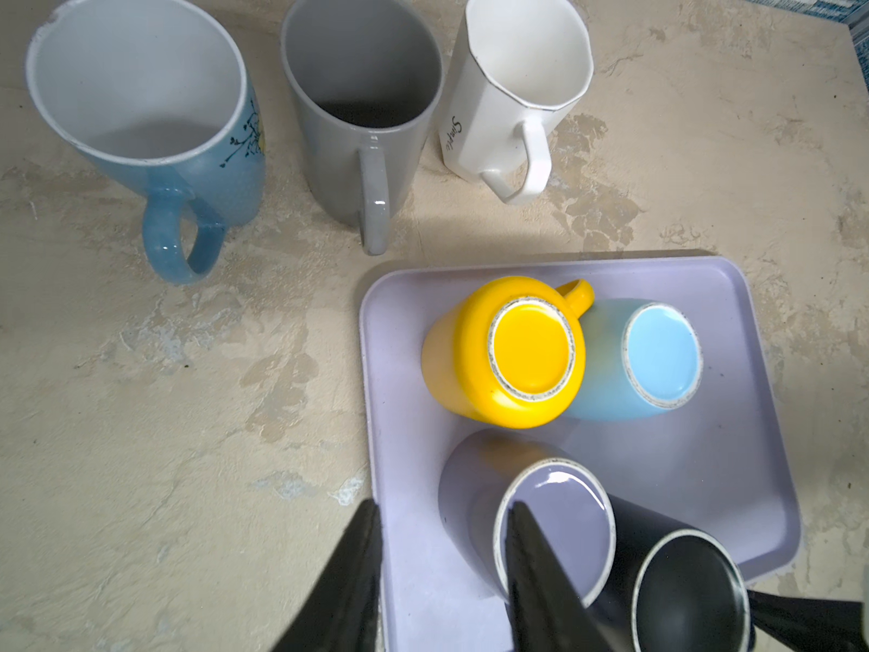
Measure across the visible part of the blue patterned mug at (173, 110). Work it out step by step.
Physical size ≈ 7.8 cm
Endpoints: (97, 167), (243, 60)
Apparent size = √((243 - 97)² + (167 - 60)²) = 181 px
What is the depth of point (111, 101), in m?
0.191
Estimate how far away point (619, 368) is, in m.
0.205
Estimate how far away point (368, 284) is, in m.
0.278
